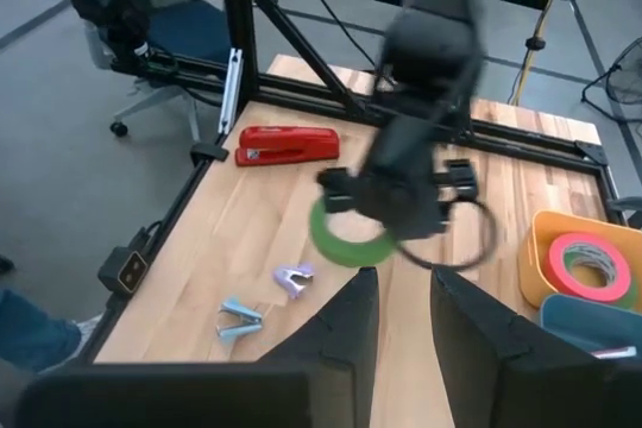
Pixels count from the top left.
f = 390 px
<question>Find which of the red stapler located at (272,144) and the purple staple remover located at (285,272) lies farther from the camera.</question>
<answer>The red stapler is deeper.</answer>
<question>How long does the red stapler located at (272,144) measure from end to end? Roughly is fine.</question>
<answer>Looks like 7 inches.</answer>
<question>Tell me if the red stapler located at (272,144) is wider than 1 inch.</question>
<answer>Yes</answer>
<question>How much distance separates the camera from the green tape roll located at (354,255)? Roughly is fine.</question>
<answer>It's 18 inches away.</answer>
